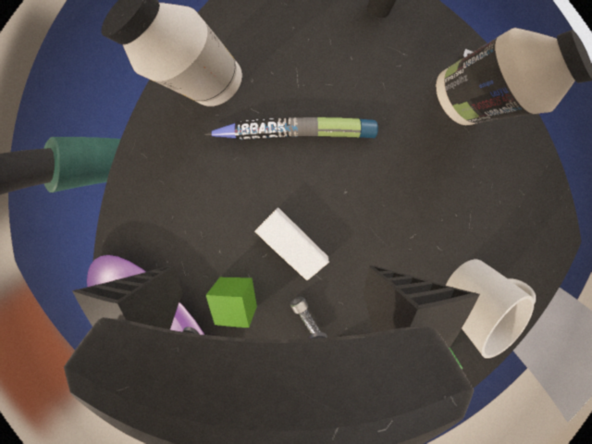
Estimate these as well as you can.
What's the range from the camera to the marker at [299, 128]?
15.7 cm
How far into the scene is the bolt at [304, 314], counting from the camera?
20.1 cm
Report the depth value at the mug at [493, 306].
12.3 cm
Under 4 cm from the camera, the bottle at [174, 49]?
No
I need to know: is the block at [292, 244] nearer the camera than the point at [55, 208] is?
Yes
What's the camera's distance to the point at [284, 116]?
16.9 cm
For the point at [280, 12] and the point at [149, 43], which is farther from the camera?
The point at [280, 12]
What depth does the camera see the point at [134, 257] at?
21.5 cm
